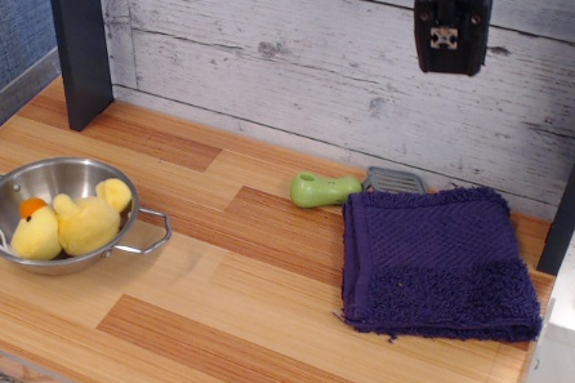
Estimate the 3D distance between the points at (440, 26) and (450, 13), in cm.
0.7
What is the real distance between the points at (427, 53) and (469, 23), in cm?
2.9
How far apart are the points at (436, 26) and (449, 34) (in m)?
0.006
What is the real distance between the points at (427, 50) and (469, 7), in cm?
3.5
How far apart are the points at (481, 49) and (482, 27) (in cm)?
1.5
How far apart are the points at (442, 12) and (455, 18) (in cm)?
1.0
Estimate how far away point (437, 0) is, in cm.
30.3
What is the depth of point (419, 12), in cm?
32.6
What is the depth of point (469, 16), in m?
0.319
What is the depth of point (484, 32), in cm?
32.8
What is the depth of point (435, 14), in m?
0.322
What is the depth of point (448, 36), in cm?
31.9
